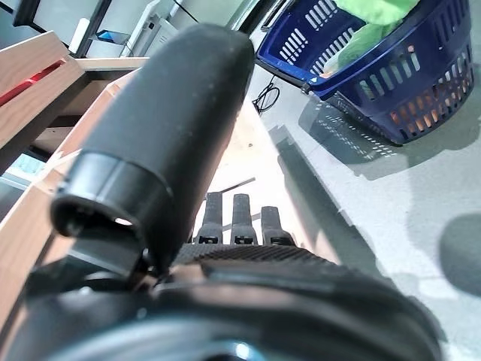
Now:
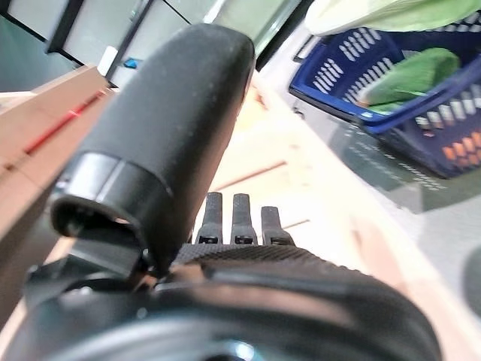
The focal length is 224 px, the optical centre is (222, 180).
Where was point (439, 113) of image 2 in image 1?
[380, 77]
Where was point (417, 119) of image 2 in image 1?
[361, 83]
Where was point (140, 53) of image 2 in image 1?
[115, 25]
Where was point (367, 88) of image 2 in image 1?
[332, 59]
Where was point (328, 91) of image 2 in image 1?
[294, 62]
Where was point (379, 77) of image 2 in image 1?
[342, 47]
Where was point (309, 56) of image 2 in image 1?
[274, 24]
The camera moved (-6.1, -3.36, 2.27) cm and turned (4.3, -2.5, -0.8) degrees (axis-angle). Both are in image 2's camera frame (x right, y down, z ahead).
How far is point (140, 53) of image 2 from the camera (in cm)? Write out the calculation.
Match in image 1: (115, 25)
Lens distortion: small
With the camera's turn undone = (115, 25) rotated by (-4.3, 2.5, 0.8) degrees = (133, 50)
Shift in x = 133 − 140 = -7 px, too small to triangulate
Depth by eye ≈ 181.7 cm
